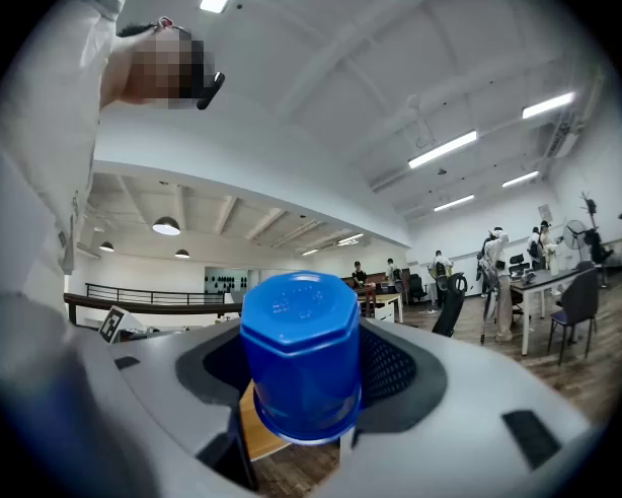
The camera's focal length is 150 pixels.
Not the pixel distance, the real one: how far is the point at 333,220 from the point at 242,253?

5.88 m or so.

The point at 242,253 or the point at 372,185, farther from camera?

My answer is the point at 242,253.

How far is the point at 396,296 from where the picture was taken?

It's about 3.02 m away.

Depth check: is the point at 333,220 in front of the point at 343,274 from the camera's point of view?

Yes.

How far does the point at 289,228 lie from the point of view of this shot?

I'd say 6.18 m.

